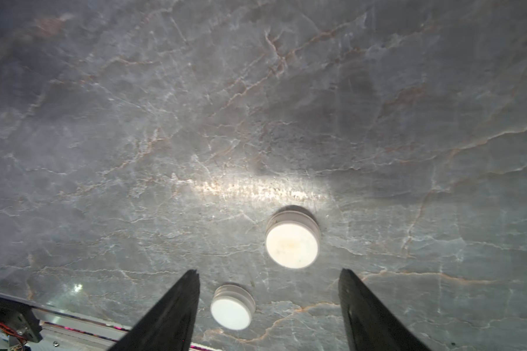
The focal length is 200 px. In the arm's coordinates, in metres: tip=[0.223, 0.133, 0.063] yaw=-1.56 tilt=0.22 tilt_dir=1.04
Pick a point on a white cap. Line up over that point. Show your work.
White cap: pixel (294, 232)
Where the gripper would land: (280, 227)
Error right in the image: about 0.009 m
Error up in the image: about -0.002 m
Image right, in the arm's axes = (cos(yaw), sin(yaw)) = (cos(-1.56), sin(-1.56)) = (0.011, -1.000)
Image up, in the arm's axes = (-sin(yaw), cos(yaw)) = (1.000, 0.011)
Move = error right * image right + error up * image up = 0.009 * (0.011, -1.000) + (-0.002) * (1.000, 0.011) = (-0.002, -0.009) m
Target = tip + move = (0.223, 0.133) + (-0.002, -0.009) = (0.221, 0.124) m
Length of the move = sqrt((-0.002)^2 + (-0.009)^2) = 0.009 m
Lined up before the move (within 0.02 m)? 0.009 < 0.02, so yes
